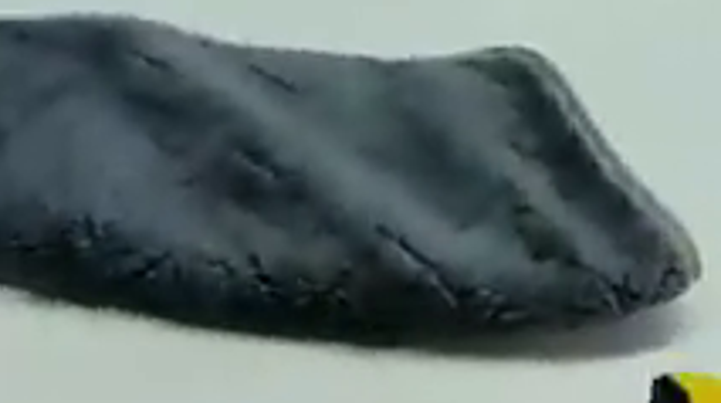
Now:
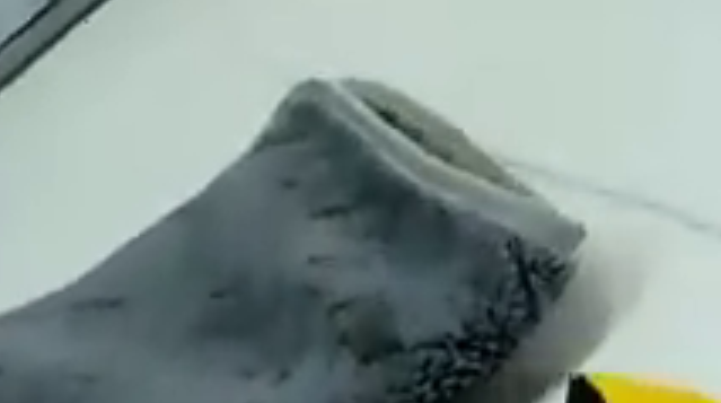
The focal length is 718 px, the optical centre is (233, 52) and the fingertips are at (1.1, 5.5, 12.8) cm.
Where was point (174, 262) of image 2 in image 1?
[362, 93]
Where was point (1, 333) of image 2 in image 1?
[168, 41]
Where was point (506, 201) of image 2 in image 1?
[666, 222]
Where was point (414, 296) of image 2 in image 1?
[589, 237]
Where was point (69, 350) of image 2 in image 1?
[248, 94]
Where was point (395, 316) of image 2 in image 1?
[573, 241]
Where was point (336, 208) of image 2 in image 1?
[521, 147]
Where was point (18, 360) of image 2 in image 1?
[192, 71]
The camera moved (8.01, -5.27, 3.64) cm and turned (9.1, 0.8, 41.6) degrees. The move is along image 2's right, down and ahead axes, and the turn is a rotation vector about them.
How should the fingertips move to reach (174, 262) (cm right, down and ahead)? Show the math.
Match in image 1: (362, 93)
Lens distortion: small
Without the rotation = (362, 93) rotated by (-9.1, -0.8, -41.6) degrees = (388, 105)
Parallax in x = 388 - 174 = 214 px
Pixels from centre = 388 - 233 = 155 px
Depth = (focal length * move right - pixels from centre * move ahead) / parallax = (718 * 8.01 - 155 * 3.64) / 214 = (5751.18 - 564.2) / 214 = 5186.98 / 214 = 24.2 cm
Right of the camera ≈ -2.1 cm
Down from the camera ≈ 7.3 cm
Offset = (right, down, depth) - fingertips = (-2.1, 7.3, 24.2) - (1.1, 5.5, 12.8) = (-3.2, 1.8, 11.4) cm
Between the fingers? no
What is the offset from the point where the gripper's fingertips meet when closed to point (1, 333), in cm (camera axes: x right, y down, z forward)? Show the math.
Match in image 1: (168, 41)
Lens distortion: too large to triangulate
Depth ≈ 25.1 cm
Right of the camera ≈ -8.9 cm
Down from the camera ≈ 10.8 cm
Offset = (right, down, depth) - fingertips = (-8.9, 10.8, 25.1) - (1.1, 5.5, 12.8) = (-10.0, 5.3, 12.3) cm
Between the fingers? no
